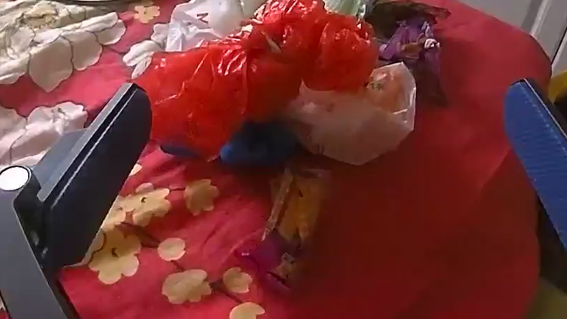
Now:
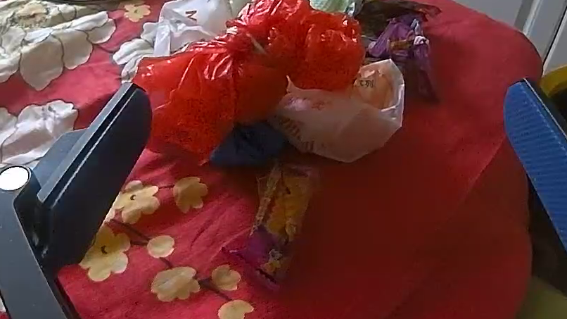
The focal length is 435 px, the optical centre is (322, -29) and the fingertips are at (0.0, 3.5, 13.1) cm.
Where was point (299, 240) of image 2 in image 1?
[311, 243]
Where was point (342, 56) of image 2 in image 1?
[356, 55]
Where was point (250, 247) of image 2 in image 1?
[262, 250]
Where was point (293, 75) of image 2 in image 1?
[306, 76]
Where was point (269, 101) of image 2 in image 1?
[282, 100]
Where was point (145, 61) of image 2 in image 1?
[158, 64]
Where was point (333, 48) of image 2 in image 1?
[347, 46]
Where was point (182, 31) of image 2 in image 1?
[193, 33]
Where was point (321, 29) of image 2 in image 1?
[336, 27]
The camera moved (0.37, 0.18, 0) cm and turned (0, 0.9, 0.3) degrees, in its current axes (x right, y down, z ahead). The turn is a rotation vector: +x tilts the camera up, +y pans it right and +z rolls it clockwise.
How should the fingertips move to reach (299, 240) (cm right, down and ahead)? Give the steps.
In image 1: (311, 243)
Lens distortion: too large to triangulate
Depth by eye ≈ 19.8 cm
Right of the camera ≈ -1.2 cm
Down from the camera ≈ 14.2 cm
From the fingertips = (right, down, depth) - fingertips = (-1.2, 14.2, 19.8) - (0.0, 3.5, 13.1) = (-1.2, 10.7, 6.7) cm
Between the fingers? no
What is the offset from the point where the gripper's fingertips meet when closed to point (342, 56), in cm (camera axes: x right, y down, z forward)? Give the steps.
In image 1: (356, 55)
Lens distortion: small
With the camera's turn undone = (356, 55) rotated by (0, -0.9, -0.3) degrees = (350, 55)
Parallax in x = 350 - 342 = 8 px, too small to triangulate
Depth by eye ≈ 22.3 cm
Right of the camera = (x - centre x) · depth / focal length = (342 - 322) · 22.3 / 435 = 1.0 cm
Down from the camera = (y - centre y) · depth / focal length = (56 - (-29)) · 22.3 / 435 = 4.4 cm
From the fingertips = (right, down, depth) - fingertips = (1.0, 4.4, 22.3) - (0.0, 3.5, 13.1) = (1.0, 0.9, 9.2) cm
Between the fingers? no
